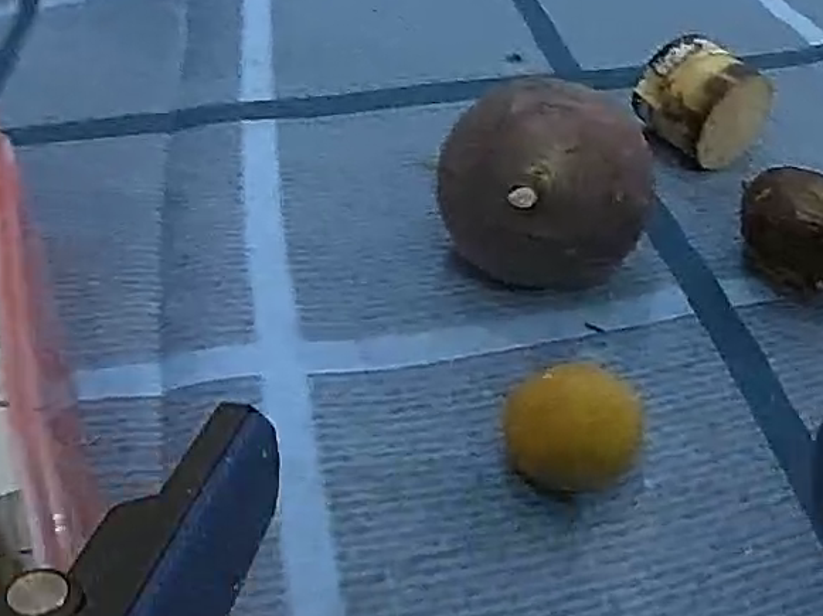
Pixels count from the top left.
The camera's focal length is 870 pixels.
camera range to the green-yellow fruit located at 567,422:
0.160 m
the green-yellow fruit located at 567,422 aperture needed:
0.027 m
